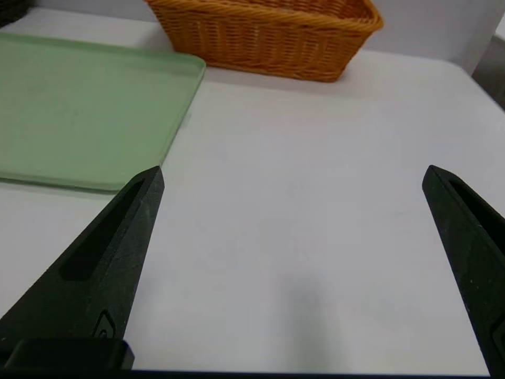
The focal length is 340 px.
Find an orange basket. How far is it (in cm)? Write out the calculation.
Position in the image: (293, 38)
Endpoints: (170, 40), (365, 40)
Apparent span = 365 − 170 = 195 px
Real span ≈ 23.8 cm
Depth = focal length × real span / apparent span = 340 × 23.8 / 195 = 41.5 cm
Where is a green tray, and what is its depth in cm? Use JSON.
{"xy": [55, 112], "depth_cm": 33.0}
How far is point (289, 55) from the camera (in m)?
0.424
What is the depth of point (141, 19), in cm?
56.3
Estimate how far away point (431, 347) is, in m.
0.196
